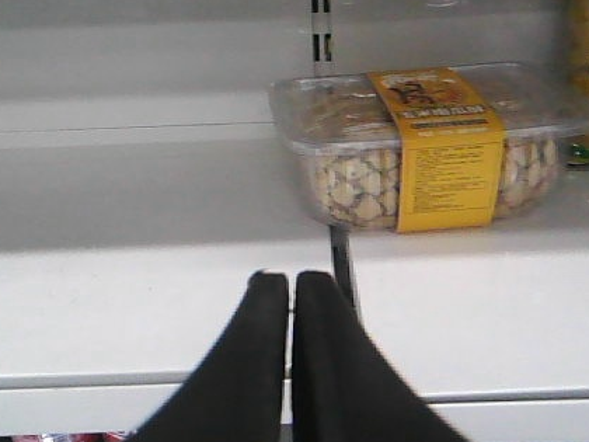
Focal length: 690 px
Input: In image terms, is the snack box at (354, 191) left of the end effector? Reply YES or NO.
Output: NO.
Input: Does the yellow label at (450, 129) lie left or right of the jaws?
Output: Right.
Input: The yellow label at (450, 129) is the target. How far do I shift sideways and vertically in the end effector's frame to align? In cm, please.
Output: Right 11.5 cm, then down 9.4 cm.
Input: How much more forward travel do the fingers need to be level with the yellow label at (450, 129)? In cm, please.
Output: 36.3 cm.
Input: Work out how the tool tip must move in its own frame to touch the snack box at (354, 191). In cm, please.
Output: Right 4.8 cm, then down 14.6 cm, then forward 37.2 cm.
